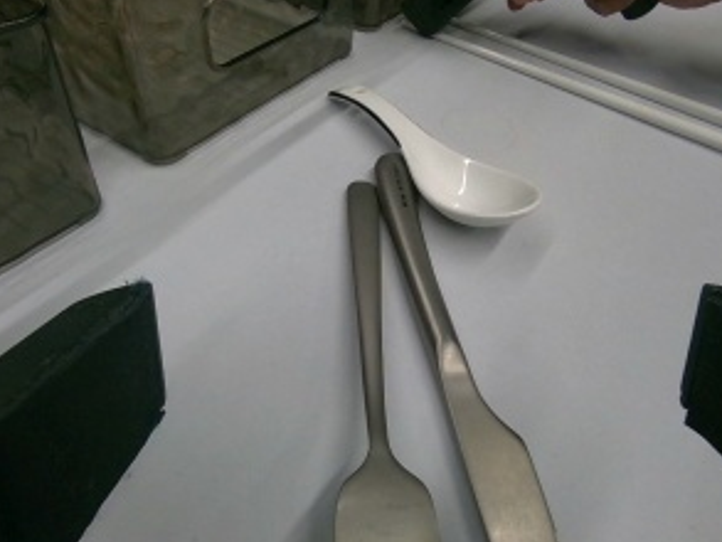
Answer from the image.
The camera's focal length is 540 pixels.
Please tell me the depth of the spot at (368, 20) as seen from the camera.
336 mm
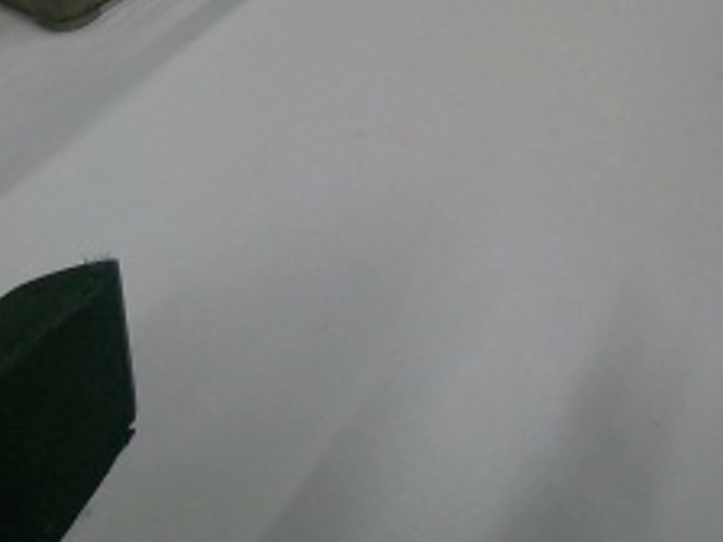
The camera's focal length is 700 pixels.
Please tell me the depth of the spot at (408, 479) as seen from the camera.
138 mm
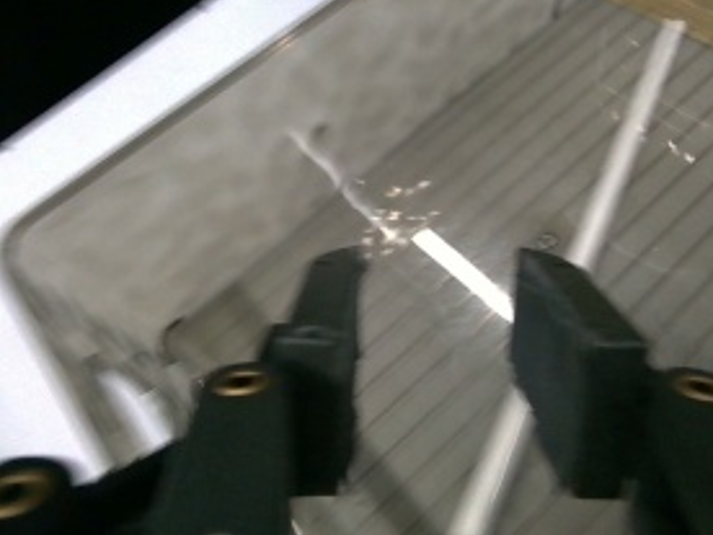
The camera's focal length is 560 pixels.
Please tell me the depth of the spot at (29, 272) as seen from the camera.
148 mm
